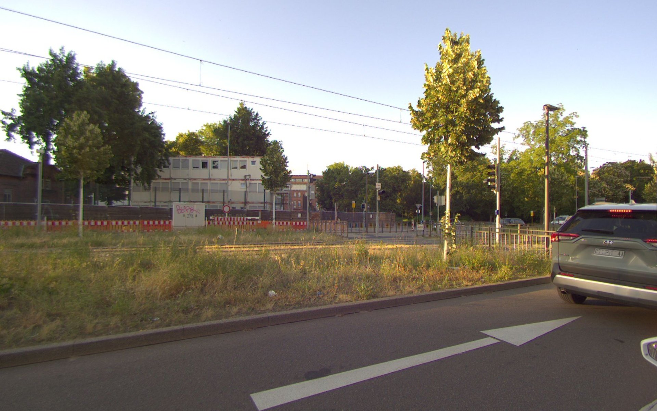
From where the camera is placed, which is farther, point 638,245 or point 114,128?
point 114,128

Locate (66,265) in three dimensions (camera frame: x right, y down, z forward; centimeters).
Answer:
(-568, 120, 724)

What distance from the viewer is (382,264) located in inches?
274

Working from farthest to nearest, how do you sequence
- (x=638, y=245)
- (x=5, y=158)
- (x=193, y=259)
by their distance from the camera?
(x=5, y=158) → (x=193, y=259) → (x=638, y=245)

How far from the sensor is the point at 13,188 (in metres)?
47.2

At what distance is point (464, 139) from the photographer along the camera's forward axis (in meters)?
8.86

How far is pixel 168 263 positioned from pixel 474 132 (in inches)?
315

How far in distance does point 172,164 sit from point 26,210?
17021 mm

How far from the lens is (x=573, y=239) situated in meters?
4.99

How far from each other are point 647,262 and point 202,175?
43.9 m

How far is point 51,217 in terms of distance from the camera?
81.2 ft

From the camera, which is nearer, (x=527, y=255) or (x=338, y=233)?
(x=527, y=255)

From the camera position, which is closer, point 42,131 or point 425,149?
point 425,149

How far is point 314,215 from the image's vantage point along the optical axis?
131 feet

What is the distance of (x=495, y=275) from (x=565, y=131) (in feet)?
244

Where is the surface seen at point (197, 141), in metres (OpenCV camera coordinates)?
(-25.84, -12.44, 65.32)

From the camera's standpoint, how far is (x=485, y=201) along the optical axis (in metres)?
63.2

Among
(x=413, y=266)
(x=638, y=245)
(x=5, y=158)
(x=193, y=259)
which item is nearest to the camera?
(x=638, y=245)

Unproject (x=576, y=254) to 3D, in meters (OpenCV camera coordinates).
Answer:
(3.56, 0.65, 4.89)

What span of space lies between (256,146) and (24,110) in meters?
28.3

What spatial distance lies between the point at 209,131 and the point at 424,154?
63.0 metres

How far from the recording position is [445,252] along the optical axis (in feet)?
29.4

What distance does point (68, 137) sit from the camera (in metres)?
15.7
